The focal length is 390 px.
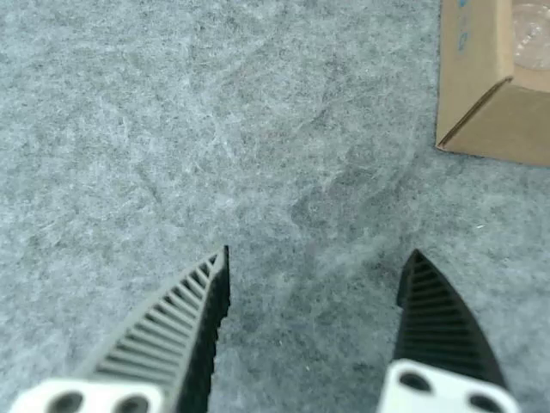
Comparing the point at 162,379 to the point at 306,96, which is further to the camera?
the point at 306,96

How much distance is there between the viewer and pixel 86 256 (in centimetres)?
16.0

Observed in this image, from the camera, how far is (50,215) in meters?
0.17

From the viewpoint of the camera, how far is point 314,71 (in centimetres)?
18.4

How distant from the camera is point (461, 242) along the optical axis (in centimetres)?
15.8

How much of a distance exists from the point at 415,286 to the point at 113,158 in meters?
0.14

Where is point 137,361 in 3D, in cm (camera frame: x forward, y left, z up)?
(8.5, 3.0, -3.3)

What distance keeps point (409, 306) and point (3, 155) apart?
7.11 inches

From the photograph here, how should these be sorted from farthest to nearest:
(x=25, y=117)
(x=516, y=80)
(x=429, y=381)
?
(x=25, y=117)
(x=516, y=80)
(x=429, y=381)

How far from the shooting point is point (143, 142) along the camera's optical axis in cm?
17.5

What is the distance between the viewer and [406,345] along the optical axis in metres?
0.09

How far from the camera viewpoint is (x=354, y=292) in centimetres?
15.3

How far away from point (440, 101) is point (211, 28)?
11.5cm

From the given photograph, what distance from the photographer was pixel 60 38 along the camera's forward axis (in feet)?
0.64

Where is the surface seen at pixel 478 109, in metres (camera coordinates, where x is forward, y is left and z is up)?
(0.141, -0.073, 0.037)

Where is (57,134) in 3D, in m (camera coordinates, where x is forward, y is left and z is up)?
(0.177, 0.100, 0.035)

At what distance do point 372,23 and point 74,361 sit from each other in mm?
200

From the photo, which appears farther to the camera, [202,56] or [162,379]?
[202,56]

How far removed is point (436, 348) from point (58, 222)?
152mm

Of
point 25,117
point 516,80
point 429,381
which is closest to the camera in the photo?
point 429,381

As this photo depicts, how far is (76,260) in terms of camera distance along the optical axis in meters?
0.16

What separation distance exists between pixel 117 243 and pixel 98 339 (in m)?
0.04

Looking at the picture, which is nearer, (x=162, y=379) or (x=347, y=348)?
(x=162, y=379)
